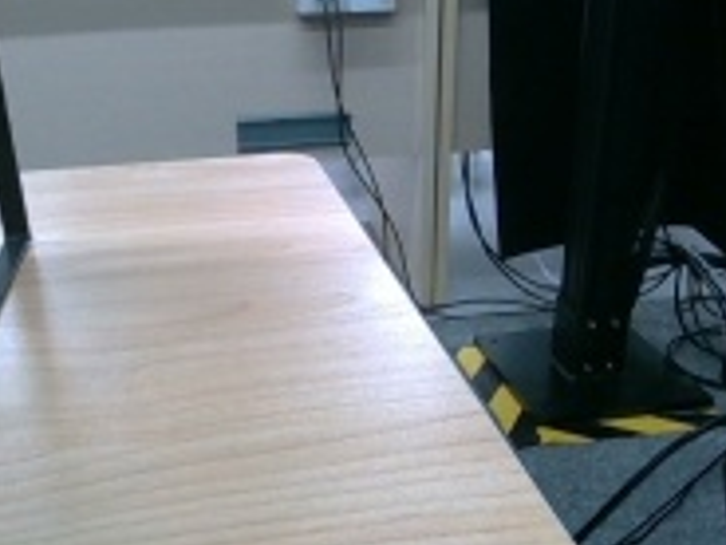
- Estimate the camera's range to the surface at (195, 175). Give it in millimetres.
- Approximately 496 millimetres.
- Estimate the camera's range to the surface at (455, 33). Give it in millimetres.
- Approximately 1366 millimetres.
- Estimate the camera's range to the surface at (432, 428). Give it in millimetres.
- Approximately 229 millimetres.
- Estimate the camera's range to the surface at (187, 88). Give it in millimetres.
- Approximately 1326 millimetres.
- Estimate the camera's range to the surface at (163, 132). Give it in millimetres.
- Approximately 1343 millimetres.
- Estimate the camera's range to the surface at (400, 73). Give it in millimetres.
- Approximately 1382 millimetres.
